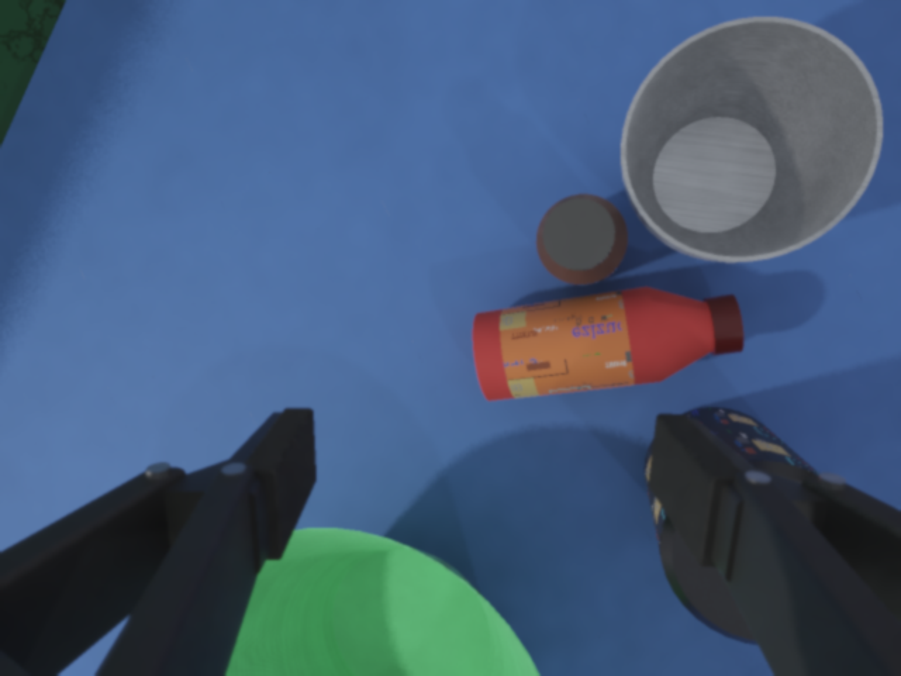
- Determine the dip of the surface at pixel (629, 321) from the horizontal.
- 23 degrees.
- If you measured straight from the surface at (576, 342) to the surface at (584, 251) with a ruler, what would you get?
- 58 millimeters.
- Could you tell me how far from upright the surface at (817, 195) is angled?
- 12 degrees.
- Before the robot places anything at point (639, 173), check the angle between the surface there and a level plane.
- 70 degrees.
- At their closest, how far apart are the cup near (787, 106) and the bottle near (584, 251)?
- 6 millimeters.
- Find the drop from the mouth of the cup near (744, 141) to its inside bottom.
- 74 millimeters.
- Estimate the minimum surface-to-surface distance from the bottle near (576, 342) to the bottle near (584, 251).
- 6 millimeters.
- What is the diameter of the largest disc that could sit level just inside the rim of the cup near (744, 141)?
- 94 millimeters.
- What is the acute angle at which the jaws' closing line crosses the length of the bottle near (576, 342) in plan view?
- 10 degrees.
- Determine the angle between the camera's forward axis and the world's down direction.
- 16 degrees.
